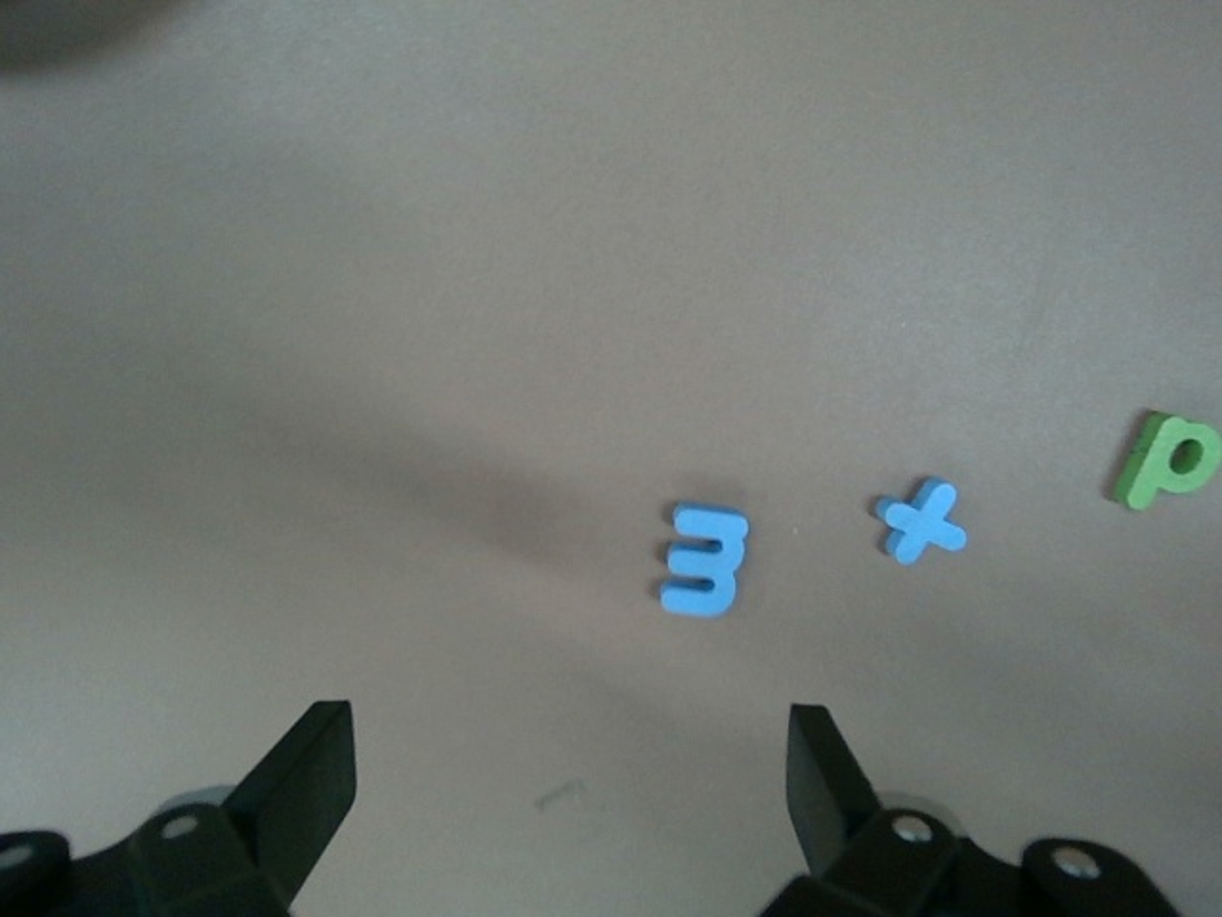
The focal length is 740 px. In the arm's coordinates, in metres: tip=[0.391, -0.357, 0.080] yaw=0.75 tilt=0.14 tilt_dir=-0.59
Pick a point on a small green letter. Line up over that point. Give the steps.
Small green letter: pixel (1177, 453)
Spot straight below the gripper: (578, 589)
Offset right in the image ≈ 0.201 m
Offset up in the image ≈ 0.044 m
Image right, in the arm's axes = (cos(yaw), sin(yaw)) = (cos(0.75), sin(0.75)) = (0.732, 0.682)
Image up, in the arm's axes = (-sin(yaw), cos(yaw)) = (-0.682, 0.732)
Move = offset right · image right + offset up · image up = 0.201 · (0.732, 0.682) + 0.044 · (-0.682, 0.732) = (0.117, 0.169) m
New position = tip + move = (0.391, -0.357) + (0.117, 0.169) = (0.508, -0.188) m
Length of the move = √(0.117² + 0.169²) = 0.206 m
Lined up to begin with (within 0.02 m)? 0.206 ≥ 0.02, so no
